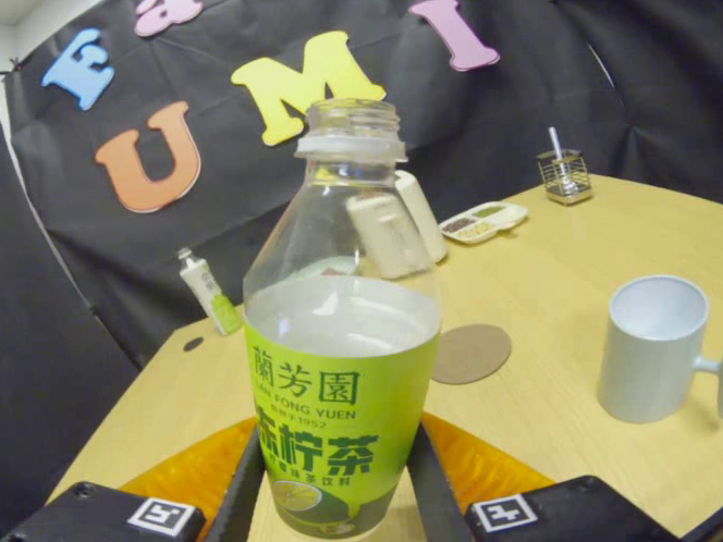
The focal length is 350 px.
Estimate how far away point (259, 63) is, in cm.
75.3
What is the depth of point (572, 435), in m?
0.187
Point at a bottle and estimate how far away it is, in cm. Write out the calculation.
Location: (341, 292)
Endpoints: (246, 321), (441, 316)
Apparent size = √((441 - 246)² + (321 - 316)²) = 195 px
Real size ≈ 5.7 cm
Depth = focal length × real size / apparent size = 350 × 5.7 / 195 = 10.2 cm
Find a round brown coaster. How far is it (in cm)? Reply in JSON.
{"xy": [476, 346], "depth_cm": 34.6}
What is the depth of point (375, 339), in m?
0.091
